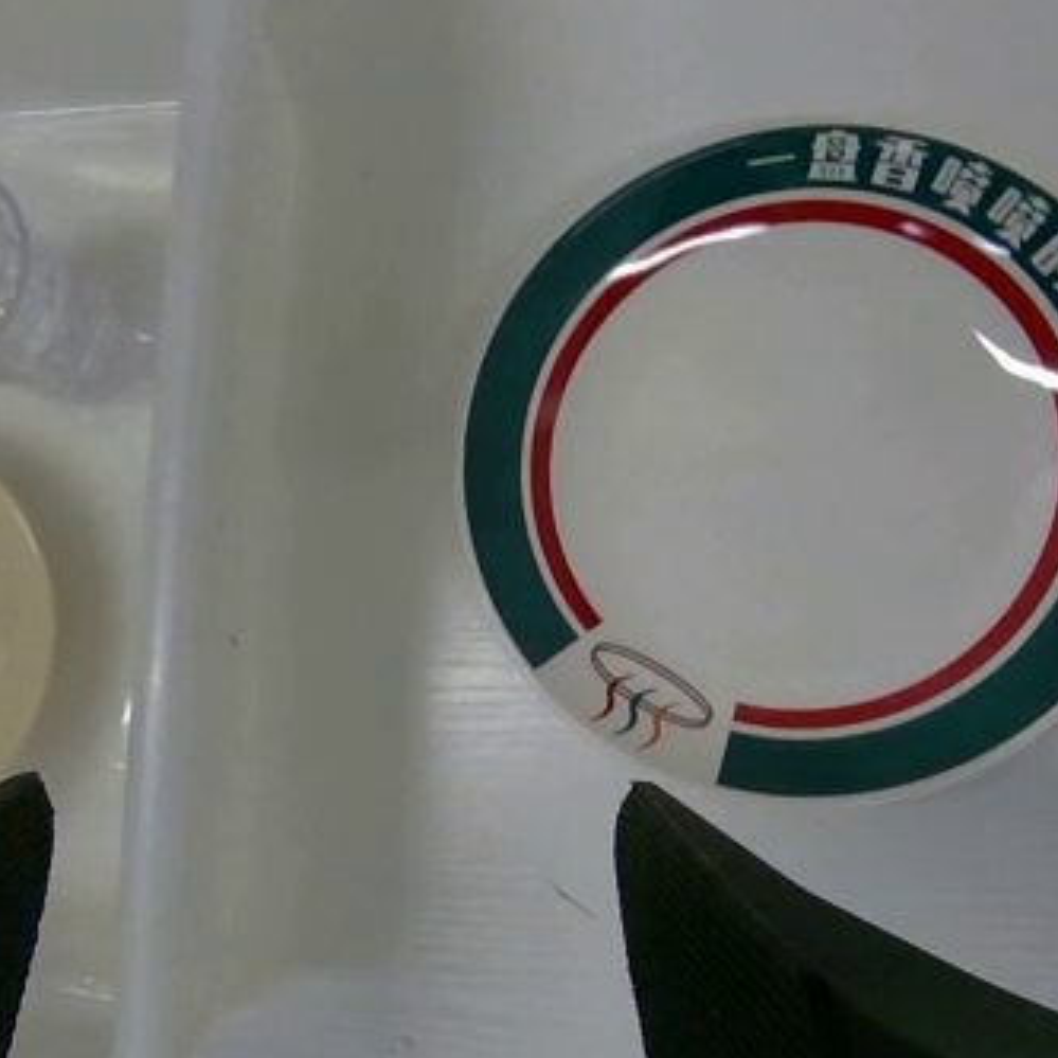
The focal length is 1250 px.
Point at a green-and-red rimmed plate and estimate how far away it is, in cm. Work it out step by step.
Position in the image: (824, 465)
Edge pixels: (822, 125), (822, 795)
Span in pixels = 795 − 125 = 670 px
Real span ≈ 19.7 cm
Depth = focal length × real span ÷ span in pixels = 1250 × 19.7 ÷ 670 = 36.8 cm
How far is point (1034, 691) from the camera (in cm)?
34.8
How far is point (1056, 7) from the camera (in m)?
0.361
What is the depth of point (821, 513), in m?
0.372
